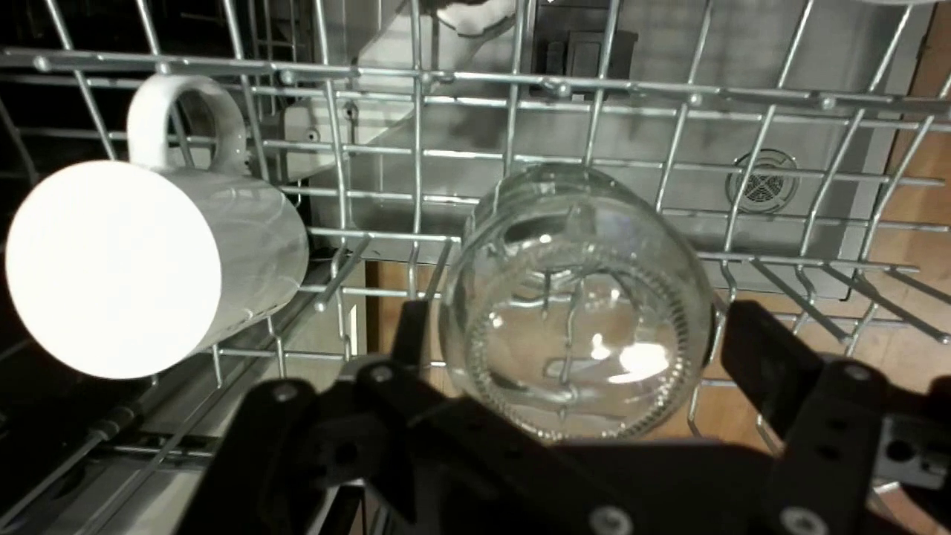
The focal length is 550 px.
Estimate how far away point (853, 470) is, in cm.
8.1
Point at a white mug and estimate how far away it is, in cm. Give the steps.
Position in the image: (112, 268)
Edges: (98, 160), (207, 349)
Size in the image = √((207 − 98)² + (349 − 160)²) = 218 px
True size ≈ 7.8 cm
Distance from the camera = focal length × true size / size in the image = 550 × 7.8 / 218 = 19.7 cm
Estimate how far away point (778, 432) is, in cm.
13.3
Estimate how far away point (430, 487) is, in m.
0.096
